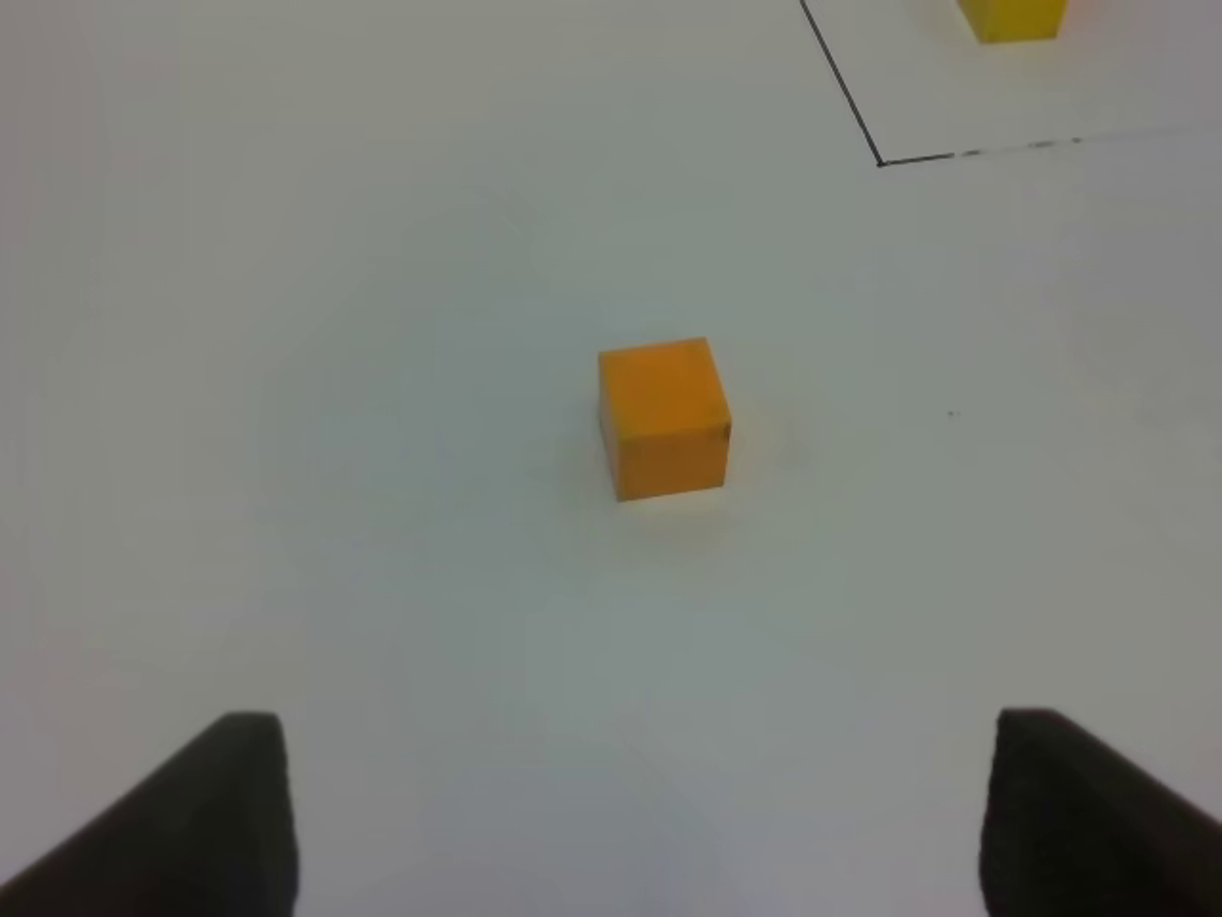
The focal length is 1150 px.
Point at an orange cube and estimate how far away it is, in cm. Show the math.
Position in the image: (665, 417)
Endpoints: (655, 345), (677, 492)
Apparent span = √((677 - 655)² + (492 - 345)²) = 149 px
Physical span ≈ 5.5 cm
Depth = focal length · physical span / apparent span = 1150 · 5.5 / 149 = 42.4 cm
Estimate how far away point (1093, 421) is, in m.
0.452
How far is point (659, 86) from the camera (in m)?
0.580
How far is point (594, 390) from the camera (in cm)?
46.2
